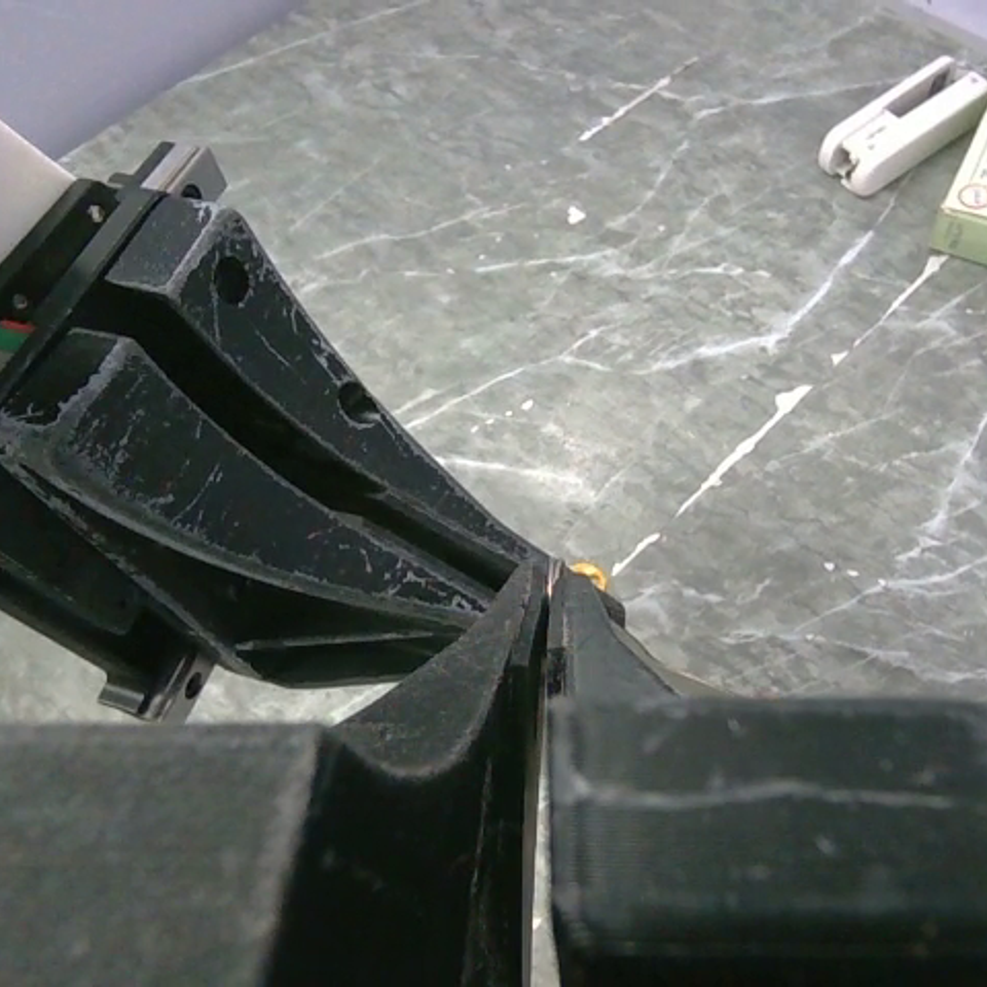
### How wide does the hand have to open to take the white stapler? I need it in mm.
44 mm

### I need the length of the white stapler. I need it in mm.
100 mm

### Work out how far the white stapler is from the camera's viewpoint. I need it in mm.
457 mm

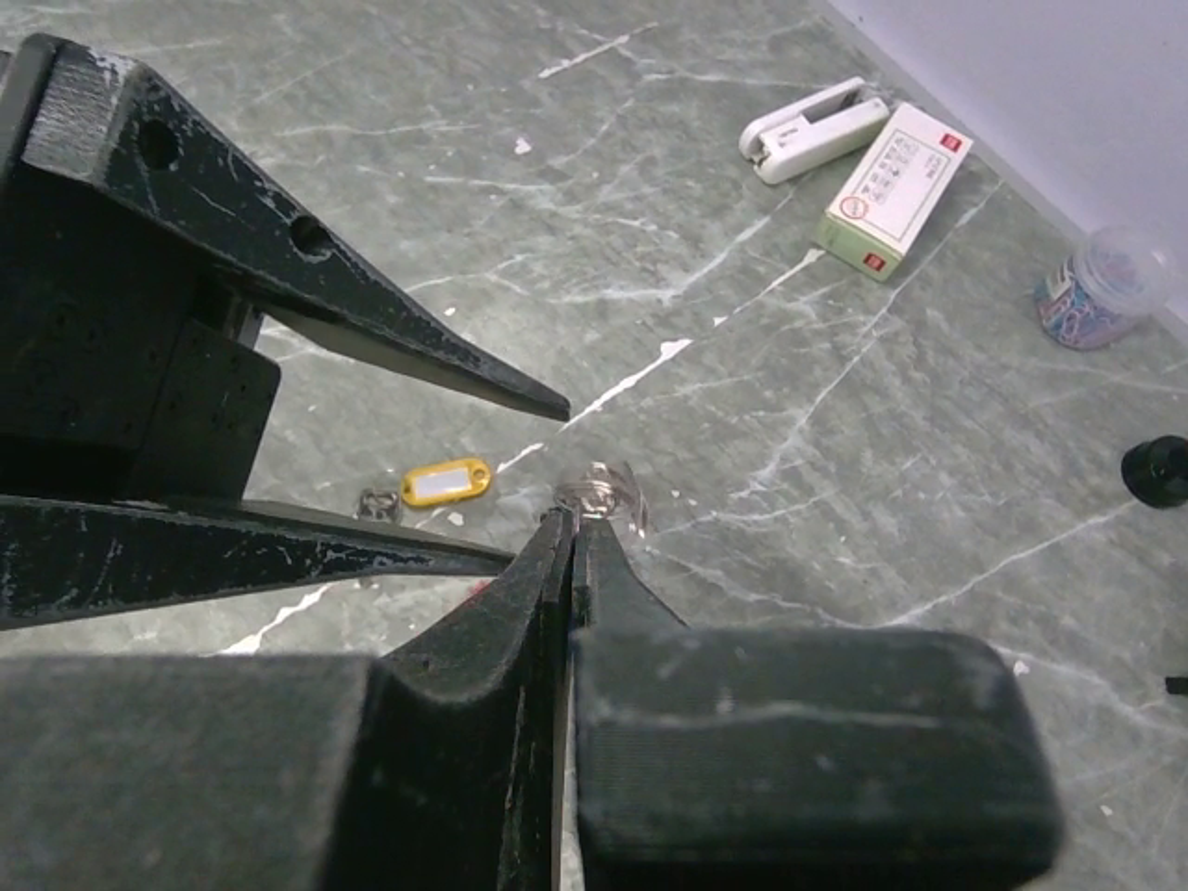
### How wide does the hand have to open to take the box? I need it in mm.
52 mm

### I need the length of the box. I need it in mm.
114 mm

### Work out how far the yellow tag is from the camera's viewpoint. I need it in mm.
400 mm

